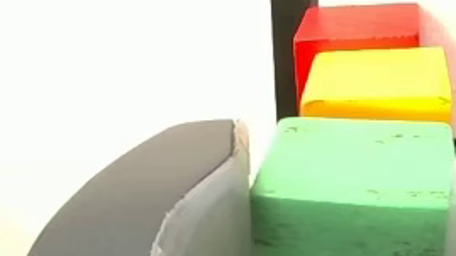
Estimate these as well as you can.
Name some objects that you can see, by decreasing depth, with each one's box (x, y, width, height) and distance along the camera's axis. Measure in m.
- red block: [293, 3, 127, 102]; 0.221 m
- yellow block: [300, 47, 153, 77]; 0.181 m

